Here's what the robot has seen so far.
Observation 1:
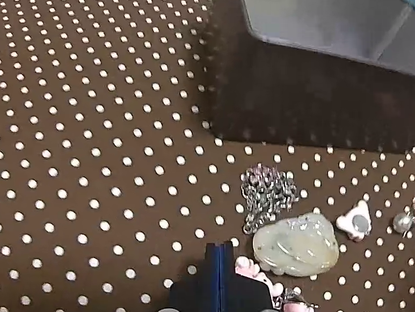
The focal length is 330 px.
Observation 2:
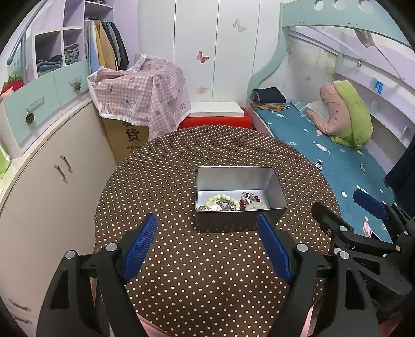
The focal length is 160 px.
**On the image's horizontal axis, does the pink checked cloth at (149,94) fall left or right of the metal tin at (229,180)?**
left

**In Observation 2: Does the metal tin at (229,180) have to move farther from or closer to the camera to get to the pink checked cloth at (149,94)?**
farther

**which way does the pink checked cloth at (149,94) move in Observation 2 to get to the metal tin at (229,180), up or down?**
down

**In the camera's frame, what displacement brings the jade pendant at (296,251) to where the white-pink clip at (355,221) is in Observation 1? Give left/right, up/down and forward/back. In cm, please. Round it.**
right 4 cm; up 1 cm; forward 2 cm

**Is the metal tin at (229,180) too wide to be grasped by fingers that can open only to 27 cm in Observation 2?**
nope

